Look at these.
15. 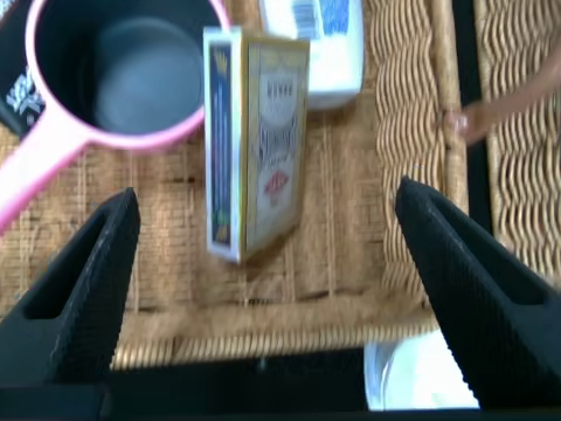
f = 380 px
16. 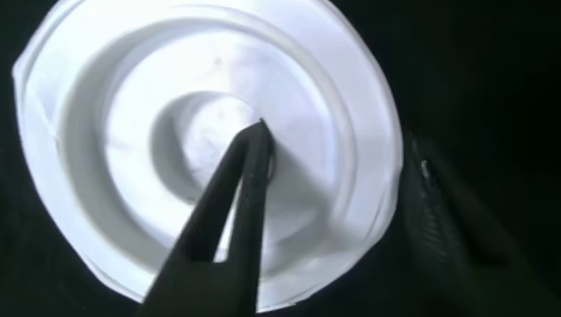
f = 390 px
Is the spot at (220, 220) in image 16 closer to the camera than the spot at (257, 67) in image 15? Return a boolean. true
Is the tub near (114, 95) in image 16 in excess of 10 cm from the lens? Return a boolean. true
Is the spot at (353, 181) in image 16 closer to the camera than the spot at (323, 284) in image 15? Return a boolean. true
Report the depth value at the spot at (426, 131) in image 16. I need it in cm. about 12.3 cm
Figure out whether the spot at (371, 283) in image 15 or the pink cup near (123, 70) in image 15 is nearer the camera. the pink cup near (123, 70) in image 15
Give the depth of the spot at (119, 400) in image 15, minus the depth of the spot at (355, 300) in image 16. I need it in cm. 6.0 cm
